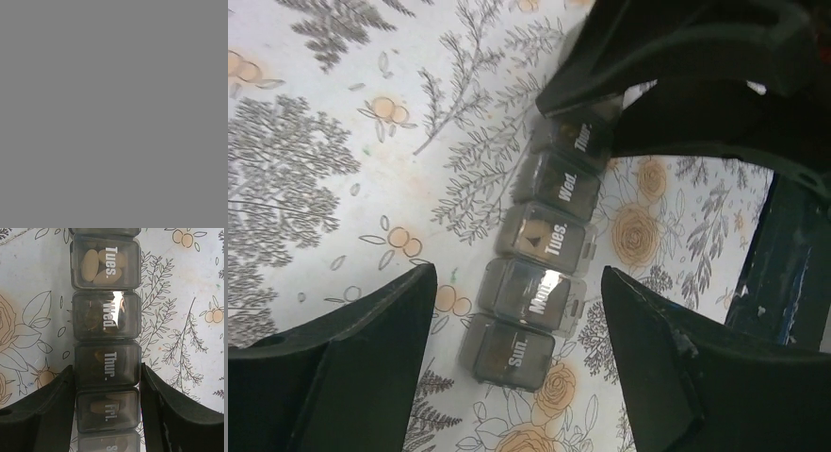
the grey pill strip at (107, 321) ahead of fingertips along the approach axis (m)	0.009
